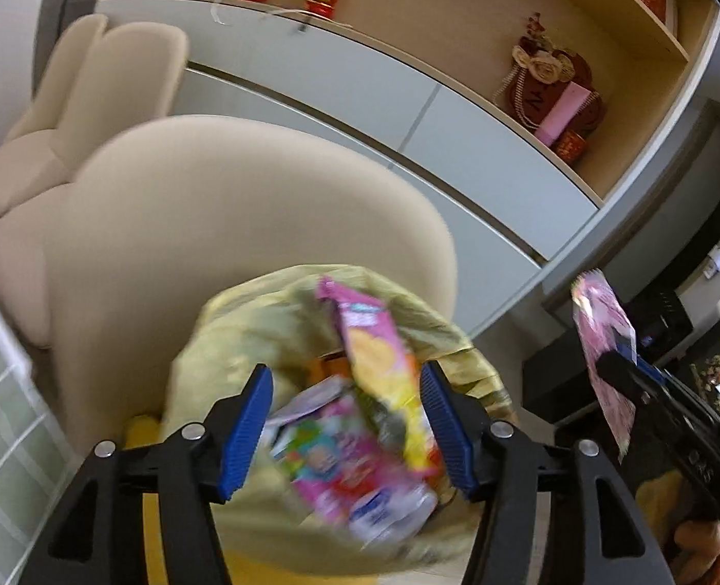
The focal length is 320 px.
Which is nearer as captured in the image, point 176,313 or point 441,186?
point 176,313

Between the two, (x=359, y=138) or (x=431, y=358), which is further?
(x=359, y=138)

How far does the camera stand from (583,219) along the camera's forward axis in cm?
54.2

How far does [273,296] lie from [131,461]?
147mm

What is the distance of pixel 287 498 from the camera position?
11.5cm

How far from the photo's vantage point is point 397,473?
15.3cm

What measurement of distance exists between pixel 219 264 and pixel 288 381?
10.2cm

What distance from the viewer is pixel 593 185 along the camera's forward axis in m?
0.545

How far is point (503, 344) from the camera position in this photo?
1686mm

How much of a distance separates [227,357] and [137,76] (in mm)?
693

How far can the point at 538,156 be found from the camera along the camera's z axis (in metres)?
0.506

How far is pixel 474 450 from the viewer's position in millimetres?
70

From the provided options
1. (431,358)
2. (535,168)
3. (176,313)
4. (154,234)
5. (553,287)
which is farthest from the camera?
(553,287)

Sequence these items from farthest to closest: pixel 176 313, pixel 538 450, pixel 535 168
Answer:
pixel 535 168 → pixel 176 313 → pixel 538 450

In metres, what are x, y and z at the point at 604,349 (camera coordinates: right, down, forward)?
(0.138, 0.032, 0.136)

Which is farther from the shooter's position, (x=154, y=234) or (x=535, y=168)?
(x=535, y=168)

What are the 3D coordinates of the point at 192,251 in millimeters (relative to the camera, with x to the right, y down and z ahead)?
(-121, -30, 204)

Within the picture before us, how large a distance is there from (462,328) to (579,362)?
93.6cm

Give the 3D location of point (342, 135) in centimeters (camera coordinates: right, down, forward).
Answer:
(-3.5, -33.2, 61.0)

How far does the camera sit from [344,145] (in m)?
0.621

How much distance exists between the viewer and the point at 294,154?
212mm

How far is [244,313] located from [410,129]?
541mm

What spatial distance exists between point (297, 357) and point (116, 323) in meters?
0.155
